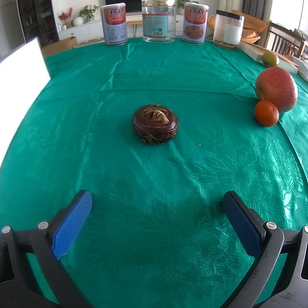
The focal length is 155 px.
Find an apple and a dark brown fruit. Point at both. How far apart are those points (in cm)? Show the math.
Apple: pixel (276, 89), depth ≈ 14.1 cm
Dark brown fruit: pixel (155, 123), depth ≈ 13.2 cm
Offset across the image ≈ 15.9 cm
Depth offset = 14.1 - 13.2 = 0.9 cm
Distance = √(offset across the image² + depth offset²) = √(15.9² + 0.9²) = 15.9 cm
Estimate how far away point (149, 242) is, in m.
0.094
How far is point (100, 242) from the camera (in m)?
0.092
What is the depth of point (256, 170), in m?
0.126
